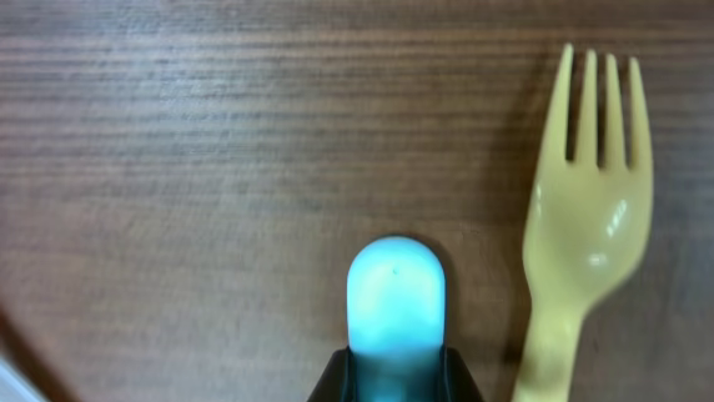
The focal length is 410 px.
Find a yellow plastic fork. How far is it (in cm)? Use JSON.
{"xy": [589, 214], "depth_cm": 8.4}
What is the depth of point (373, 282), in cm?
8.8
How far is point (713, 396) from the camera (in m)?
0.105
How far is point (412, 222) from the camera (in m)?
0.097
